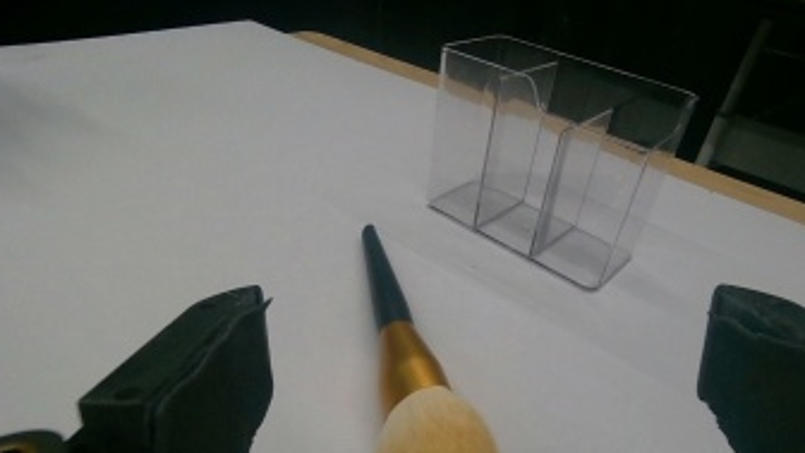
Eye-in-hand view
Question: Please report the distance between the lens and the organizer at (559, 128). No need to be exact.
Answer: 26 centimeters, roughly.

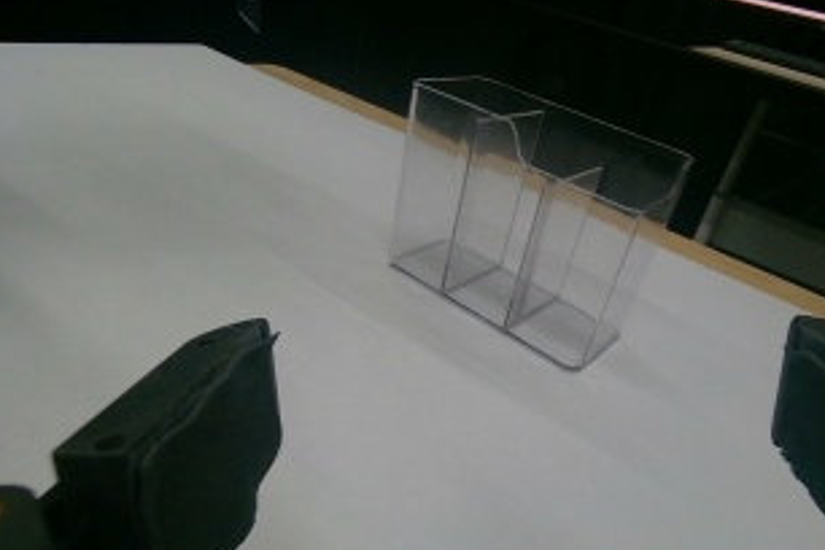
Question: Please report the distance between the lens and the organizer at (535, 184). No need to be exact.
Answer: 25 centimeters, roughly.

